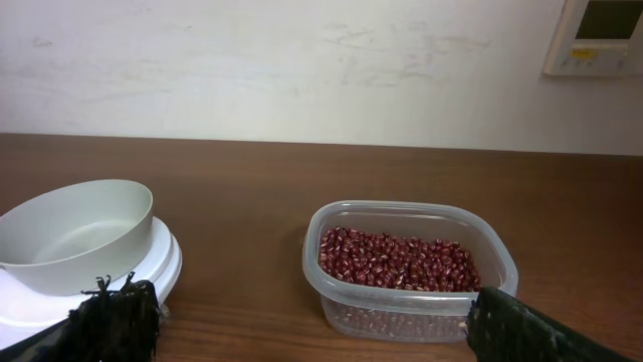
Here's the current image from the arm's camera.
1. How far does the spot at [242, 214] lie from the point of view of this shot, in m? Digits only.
0.426
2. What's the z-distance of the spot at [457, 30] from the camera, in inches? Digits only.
20.3
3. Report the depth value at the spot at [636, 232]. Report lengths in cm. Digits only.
39.6
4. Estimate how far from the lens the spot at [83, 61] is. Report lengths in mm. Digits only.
591
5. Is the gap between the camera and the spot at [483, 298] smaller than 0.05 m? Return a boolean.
false
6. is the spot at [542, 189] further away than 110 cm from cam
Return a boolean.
false
